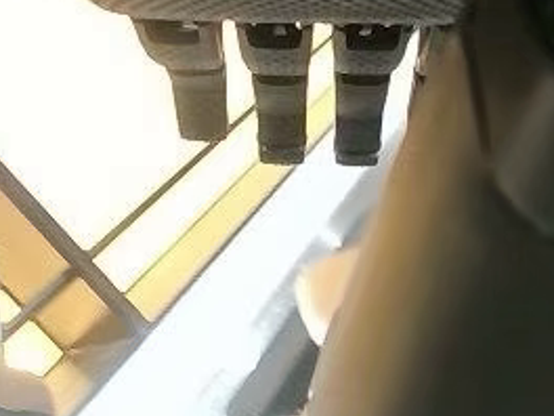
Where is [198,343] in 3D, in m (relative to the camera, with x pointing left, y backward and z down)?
(0.046, -0.386, 0.080)

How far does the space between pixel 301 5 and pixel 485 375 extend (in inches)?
1.96

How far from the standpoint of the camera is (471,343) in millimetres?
60

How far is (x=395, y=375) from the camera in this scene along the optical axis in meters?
0.068

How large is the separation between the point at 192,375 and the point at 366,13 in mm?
310

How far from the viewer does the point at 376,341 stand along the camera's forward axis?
0.228 feet

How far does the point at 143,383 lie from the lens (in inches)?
15.01

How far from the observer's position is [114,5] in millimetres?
89

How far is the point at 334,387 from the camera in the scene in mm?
79

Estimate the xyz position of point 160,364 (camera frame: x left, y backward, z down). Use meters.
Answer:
(0.068, -0.388, 0.092)

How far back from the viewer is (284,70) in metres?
0.148

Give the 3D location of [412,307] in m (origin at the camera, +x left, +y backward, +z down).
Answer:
(-0.014, -0.064, 0.010)

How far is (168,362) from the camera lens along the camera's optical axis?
38.7 centimetres

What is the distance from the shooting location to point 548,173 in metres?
0.050

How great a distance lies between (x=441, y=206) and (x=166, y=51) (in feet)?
0.291
